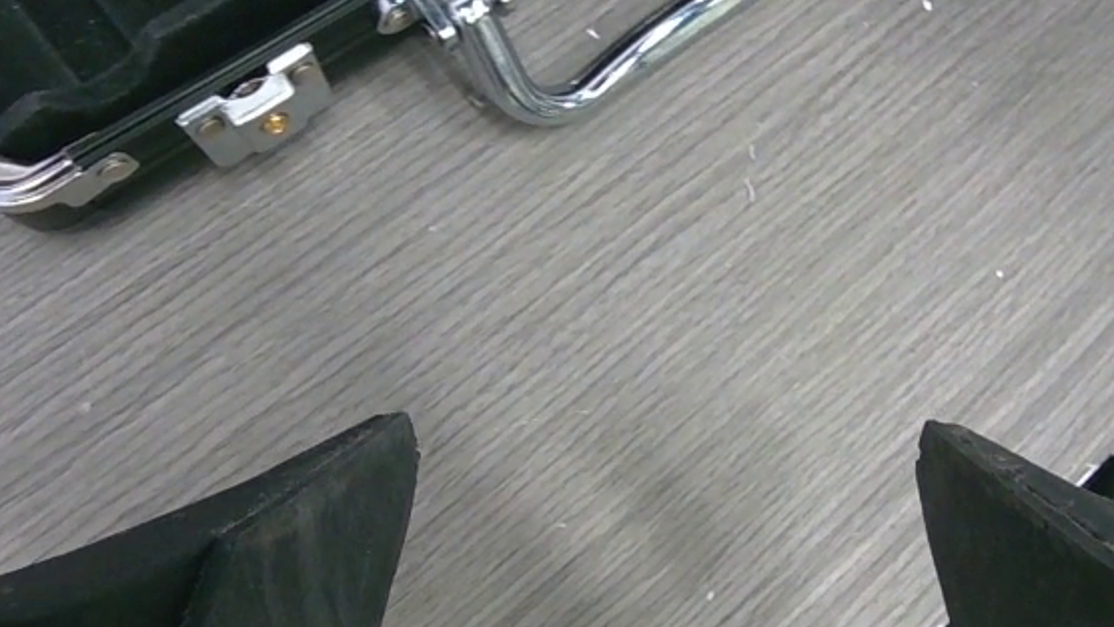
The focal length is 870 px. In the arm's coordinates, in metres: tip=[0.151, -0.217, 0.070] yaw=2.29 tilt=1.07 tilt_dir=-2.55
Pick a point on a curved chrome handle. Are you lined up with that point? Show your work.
Curved chrome handle: pixel (463, 23)
Where the gripper would land if it went straight down: (609, 451)
Offset right in the picture ~ -0.037 m
Offset up in the picture ~ 0.087 m
Picture right, in the arm's axes = (cos(yaw), sin(yaw)) = (cos(2.29), sin(2.29)) = (-0.659, 0.752)
Picture up, in the arm's axes = (-sin(yaw), cos(yaw)) = (-0.752, -0.659)
Move = offset right * picture right + offset up * picture up = -0.037 * (-0.659, 0.752) + 0.087 * (-0.752, -0.659) = (-0.041, -0.085) m
Goal = tip + move = (0.151, -0.217) + (-0.041, -0.085) = (0.110, -0.302) m
Distance to move = sqrt((-0.041)**2 + (-0.085)**2) = 0.094 m
Lined up (within 0.02 m)? 0.094 >= 0.02, so no
